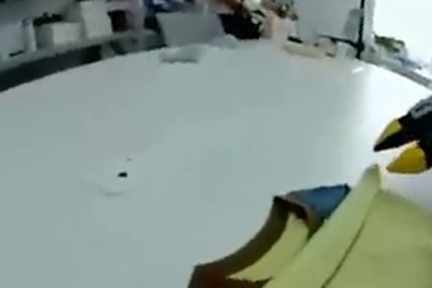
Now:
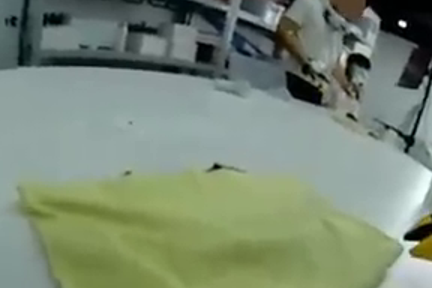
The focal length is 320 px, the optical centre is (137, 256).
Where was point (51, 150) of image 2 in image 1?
out of view
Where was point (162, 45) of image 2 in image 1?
[74, 29]
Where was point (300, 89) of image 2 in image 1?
[238, 29]
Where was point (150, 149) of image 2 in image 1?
[174, 222]
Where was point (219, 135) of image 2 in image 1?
[228, 145]
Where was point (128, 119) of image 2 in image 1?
[108, 166]
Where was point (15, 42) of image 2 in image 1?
out of view
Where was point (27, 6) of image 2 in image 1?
out of view
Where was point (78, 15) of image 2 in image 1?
out of view
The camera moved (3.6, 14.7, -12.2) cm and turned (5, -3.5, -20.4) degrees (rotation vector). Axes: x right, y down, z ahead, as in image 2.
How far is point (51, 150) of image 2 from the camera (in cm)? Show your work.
Match in image 1: out of view, so can't triangulate
Depth ≈ 34.8 cm
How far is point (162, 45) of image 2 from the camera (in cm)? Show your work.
Match in image 1: (74, 29)
Lens distortion: too large to triangulate
Depth ≈ 210.3 cm
